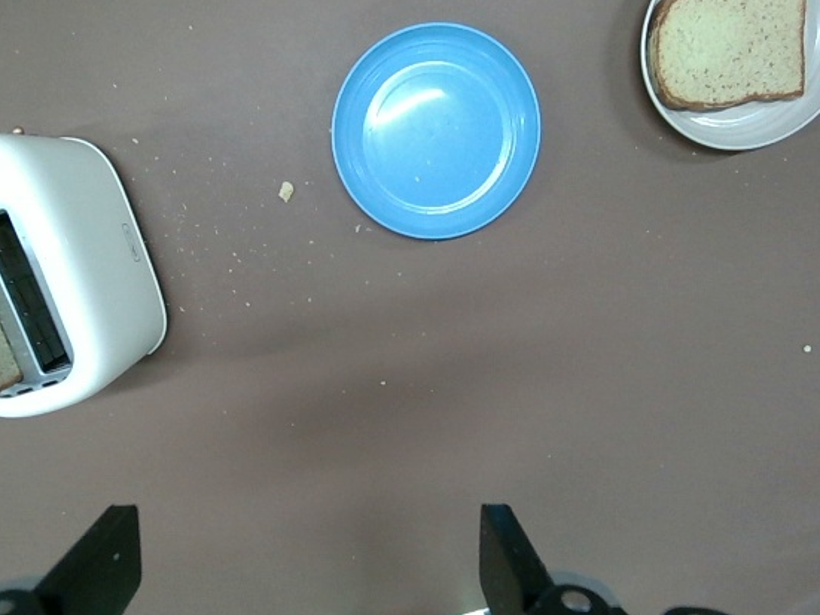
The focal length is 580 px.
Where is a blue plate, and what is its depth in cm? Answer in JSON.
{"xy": [438, 121], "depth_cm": 56.0}
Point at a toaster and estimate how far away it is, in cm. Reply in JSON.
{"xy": [37, 206], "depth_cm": 43.1}
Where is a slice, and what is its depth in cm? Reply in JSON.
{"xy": [725, 39], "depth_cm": 53.2}
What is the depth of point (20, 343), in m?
0.456
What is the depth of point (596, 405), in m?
0.629
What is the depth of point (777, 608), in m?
0.678
